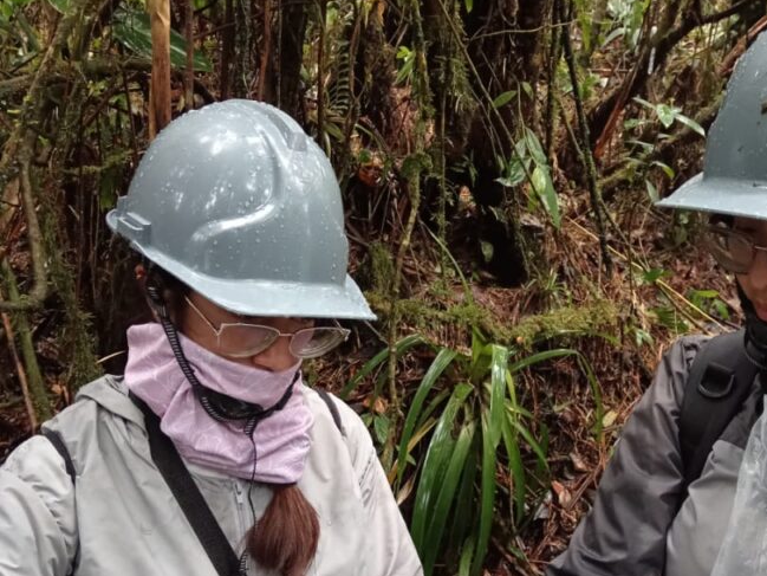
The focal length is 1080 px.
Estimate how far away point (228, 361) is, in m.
0.93
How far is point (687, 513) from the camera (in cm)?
97.5
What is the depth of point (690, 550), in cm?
96.6
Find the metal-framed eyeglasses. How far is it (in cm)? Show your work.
Pixel: (268, 335)
Edge pixels: (189, 306), (345, 340)
Size in pixels = √((345 - 189)² + (340 - 306)²) = 160 px
Actual size ≈ 13.8 cm
Depth = focal length × actual size / size in pixels = 1080 × 13.8 / 160 = 93.2 cm
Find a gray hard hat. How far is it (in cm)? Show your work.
Pixel: (244, 213)
Edge pixels: (151, 142), (374, 317)
Size in pixels = √((374 - 151)² + (317 - 142)²) = 283 px
Actual size ≈ 24.7 cm
Depth = focal length × actual size / size in pixels = 1080 × 24.7 / 283 = 94.3 cm
